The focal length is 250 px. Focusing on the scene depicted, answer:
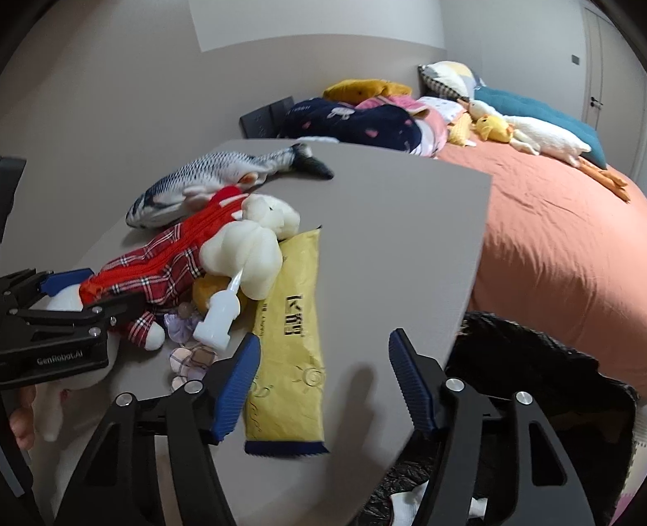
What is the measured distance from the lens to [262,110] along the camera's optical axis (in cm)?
50.2

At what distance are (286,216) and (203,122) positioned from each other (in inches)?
16.08

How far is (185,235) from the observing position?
0.586 ft

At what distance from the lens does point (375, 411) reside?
11.2cm

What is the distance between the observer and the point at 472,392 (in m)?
0.064

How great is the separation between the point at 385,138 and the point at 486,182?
22.9 cm

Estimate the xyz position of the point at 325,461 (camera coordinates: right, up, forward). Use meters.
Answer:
(0.001, -0.097, 0.097)

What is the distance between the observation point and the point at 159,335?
0.459ft

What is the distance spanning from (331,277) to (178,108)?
1.446ft

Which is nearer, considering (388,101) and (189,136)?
(189,136)

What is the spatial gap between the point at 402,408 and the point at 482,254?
634mm

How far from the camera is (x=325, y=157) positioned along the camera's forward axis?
0.308 metres

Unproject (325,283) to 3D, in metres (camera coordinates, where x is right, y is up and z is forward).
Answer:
(0.002, -0.014, 0.173)

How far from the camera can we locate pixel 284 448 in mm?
98

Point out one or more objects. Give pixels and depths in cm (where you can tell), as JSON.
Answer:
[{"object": "black-lined trash bin", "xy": [531, 387]}, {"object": "orange bed", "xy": [551, 226]}, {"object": "yellow flat packet", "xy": [291, 329], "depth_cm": 13.2}, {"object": "cream plush toy", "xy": [250, 242], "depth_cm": 13.1}]

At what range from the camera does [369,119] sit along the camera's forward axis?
420mm

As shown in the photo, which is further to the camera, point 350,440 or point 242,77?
point 242,77
